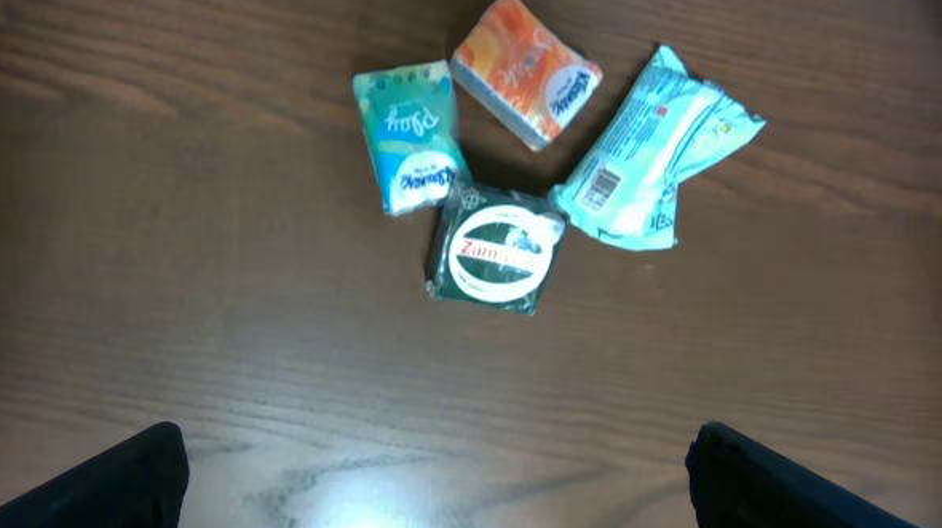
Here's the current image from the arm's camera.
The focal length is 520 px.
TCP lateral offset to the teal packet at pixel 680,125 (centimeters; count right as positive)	13.8
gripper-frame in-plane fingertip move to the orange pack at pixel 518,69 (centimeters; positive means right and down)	[4.6, -4.7]
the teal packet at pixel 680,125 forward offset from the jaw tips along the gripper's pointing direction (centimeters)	22.6
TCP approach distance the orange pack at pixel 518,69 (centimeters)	23.2
